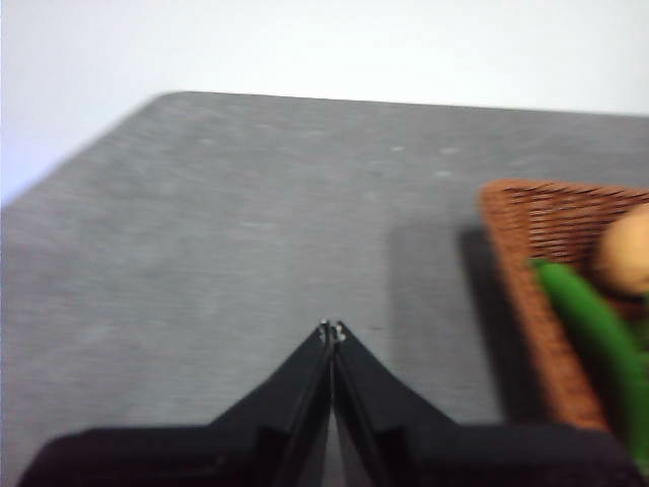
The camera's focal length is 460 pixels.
Operator: lateral offset of the long green vegetable at column 593, row 324 from the gripper fingers? (in metres) Count right as positive.
Robot: 0.147
Operator: How far away along the pointing direction is the long green vegetable at column 593, row 324 from the gripper fingertips? (in metres)
Robot: 0.124
Operator: How much approach distance remains between the fingertips and the potato at column 625, row 249? (in metres)
Robot: 0.177
Operator: Lateral shift needed to align the end effector with the potato at column 625, row 249? (in metres) Count right as positive.
Robot: 0.190
